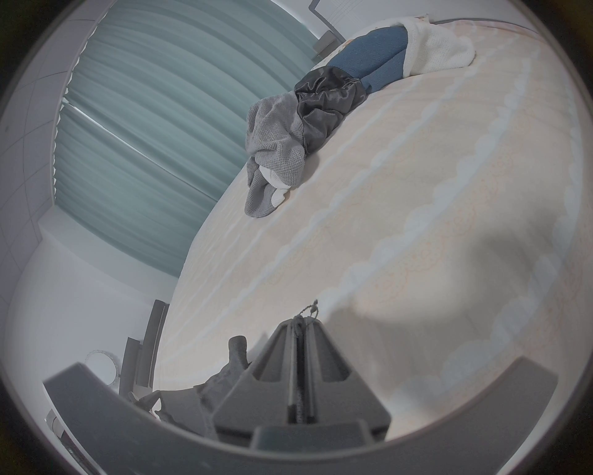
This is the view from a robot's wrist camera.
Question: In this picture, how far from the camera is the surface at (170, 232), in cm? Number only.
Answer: 163.0

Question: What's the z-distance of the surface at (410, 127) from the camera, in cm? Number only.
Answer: 12.1

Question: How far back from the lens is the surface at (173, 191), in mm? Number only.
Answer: 1337

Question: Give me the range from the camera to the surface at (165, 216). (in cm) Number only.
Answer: 148.2

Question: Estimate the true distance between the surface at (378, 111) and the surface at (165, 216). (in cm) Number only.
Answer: 206.1

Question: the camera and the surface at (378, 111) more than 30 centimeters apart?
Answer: no

